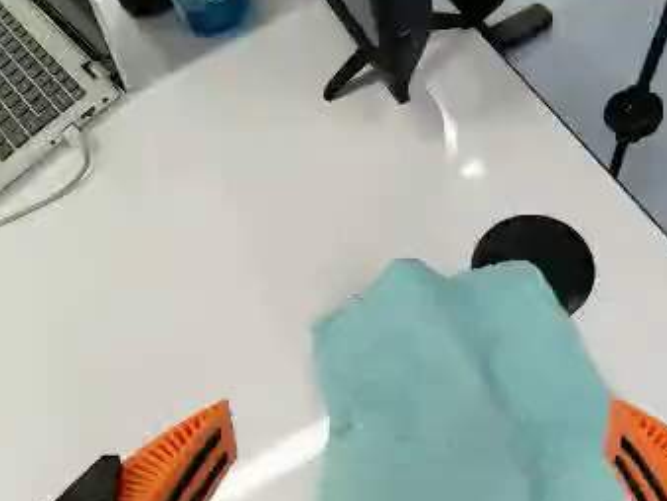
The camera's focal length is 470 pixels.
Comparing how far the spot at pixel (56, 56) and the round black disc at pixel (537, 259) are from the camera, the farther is the spot at pixel (56, 56).
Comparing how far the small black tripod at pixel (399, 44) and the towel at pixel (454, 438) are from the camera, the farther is the small black tripod.
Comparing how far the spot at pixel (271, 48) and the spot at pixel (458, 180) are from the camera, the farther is the spot at pixel (271, 48).
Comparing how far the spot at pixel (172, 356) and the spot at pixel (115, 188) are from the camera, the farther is the spot at pixel (115, 188).
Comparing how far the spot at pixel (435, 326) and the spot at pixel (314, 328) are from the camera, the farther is the spot at pixel (314, 328).
